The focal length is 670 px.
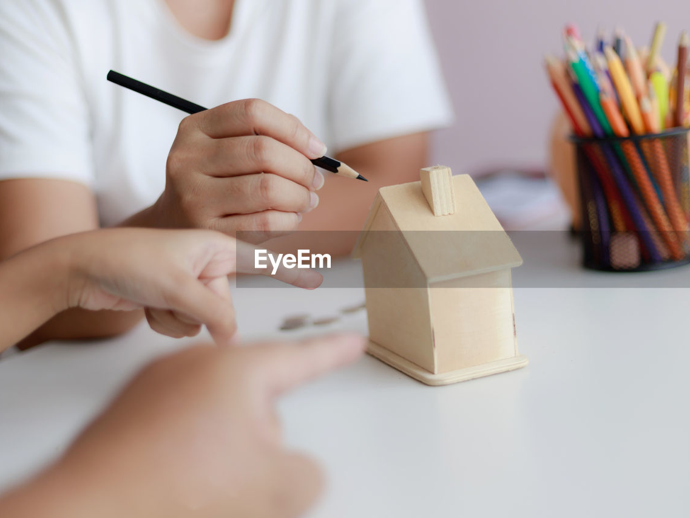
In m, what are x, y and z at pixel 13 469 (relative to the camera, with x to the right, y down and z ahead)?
(-0.16, 0.10, 0.33)

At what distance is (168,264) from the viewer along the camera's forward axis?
1.15 ft

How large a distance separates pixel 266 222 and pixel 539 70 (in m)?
0.97

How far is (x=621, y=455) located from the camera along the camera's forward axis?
11.2 inches

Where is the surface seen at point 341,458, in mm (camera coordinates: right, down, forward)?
(-2, 92, 305)

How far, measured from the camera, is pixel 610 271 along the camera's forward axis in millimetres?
563

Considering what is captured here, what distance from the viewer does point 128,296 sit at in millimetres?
374

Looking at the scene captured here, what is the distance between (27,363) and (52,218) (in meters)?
0.20

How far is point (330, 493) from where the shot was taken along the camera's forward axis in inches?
10.9

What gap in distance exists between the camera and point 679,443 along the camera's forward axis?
29 centimetres

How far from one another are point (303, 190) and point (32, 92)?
409mm

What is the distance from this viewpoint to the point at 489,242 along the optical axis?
371 millimetres

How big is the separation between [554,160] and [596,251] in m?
0.16

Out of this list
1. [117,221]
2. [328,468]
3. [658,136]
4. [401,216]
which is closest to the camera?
[328,468]

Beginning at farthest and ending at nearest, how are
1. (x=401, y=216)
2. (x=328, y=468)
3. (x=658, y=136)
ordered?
(x=658, y=136) > (x=401, y=216) > (x=328, y=468)

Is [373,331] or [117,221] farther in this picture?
[117,221]

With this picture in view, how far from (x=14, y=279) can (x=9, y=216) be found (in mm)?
269

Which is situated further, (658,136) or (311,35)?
(311,35)

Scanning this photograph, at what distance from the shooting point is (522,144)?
1.31 meters

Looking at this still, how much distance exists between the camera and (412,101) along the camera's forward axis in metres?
0.84

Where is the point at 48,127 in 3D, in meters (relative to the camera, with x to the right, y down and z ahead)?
(-0.31, -0.14, 0.70)

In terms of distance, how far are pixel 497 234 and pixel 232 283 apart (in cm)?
34
